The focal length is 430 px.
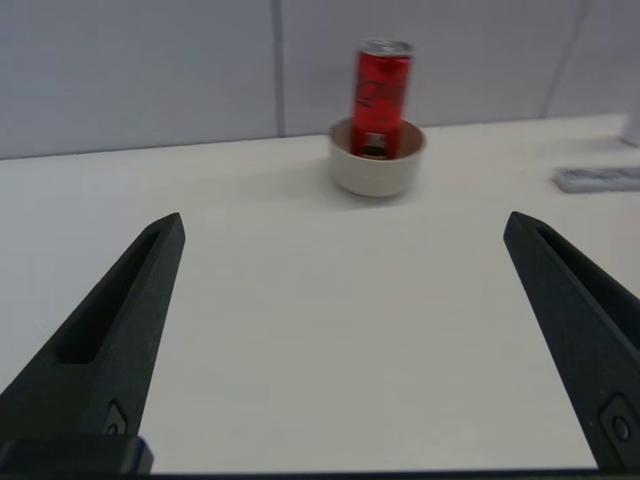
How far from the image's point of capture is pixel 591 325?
0.280 ft

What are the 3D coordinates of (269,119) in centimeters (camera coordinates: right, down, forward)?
(-6.9, -16.6, 58.8)

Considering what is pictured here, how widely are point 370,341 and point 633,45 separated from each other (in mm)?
581

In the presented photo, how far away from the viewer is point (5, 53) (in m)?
0.470

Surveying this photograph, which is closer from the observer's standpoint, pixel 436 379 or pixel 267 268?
pixel 436 379

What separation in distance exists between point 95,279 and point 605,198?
22.30 inches

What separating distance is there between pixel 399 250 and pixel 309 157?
0.195 m

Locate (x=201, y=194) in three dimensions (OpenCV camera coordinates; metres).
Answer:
(-0.140, -0.054, 0.502)

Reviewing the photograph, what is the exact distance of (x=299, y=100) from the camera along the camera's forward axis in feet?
1.888

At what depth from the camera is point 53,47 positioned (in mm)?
475

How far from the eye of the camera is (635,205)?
0.501m

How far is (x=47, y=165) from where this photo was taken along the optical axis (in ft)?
1.774

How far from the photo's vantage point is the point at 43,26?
45.9cm

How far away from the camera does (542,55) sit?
58.9cm

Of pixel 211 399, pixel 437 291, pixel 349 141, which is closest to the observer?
pixel 211 399

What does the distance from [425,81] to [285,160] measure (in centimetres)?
22.4

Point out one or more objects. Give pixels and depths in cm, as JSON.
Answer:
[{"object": "bowl", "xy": [376, 173], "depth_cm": 46.9}, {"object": "can", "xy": [381, 86], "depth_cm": 44.4}]

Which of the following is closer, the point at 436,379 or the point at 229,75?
the point at 436,379
